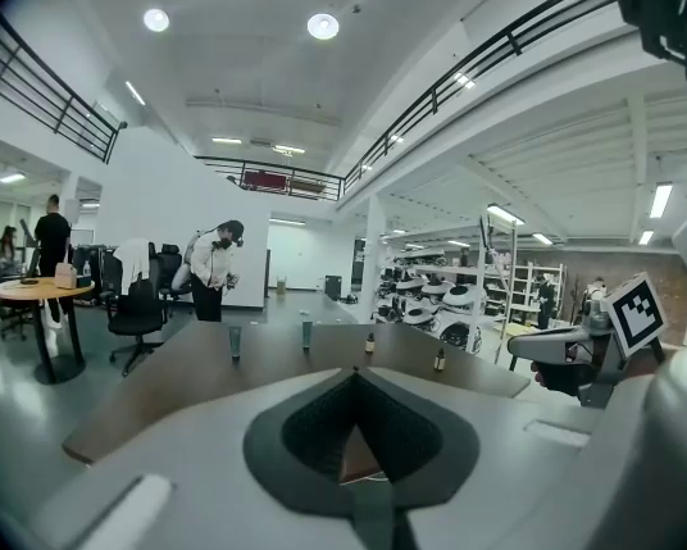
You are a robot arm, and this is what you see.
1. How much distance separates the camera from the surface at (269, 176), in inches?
Its depth is about 193.2 in.
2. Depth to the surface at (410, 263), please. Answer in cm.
Approximately 228.2 cm.
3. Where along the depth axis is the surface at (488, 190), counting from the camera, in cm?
It's 257.3 cm away.
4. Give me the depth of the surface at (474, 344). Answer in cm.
Around 147.2 cm.
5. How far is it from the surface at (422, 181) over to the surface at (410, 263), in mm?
Looks like 1511 mm.
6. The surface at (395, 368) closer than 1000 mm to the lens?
yes
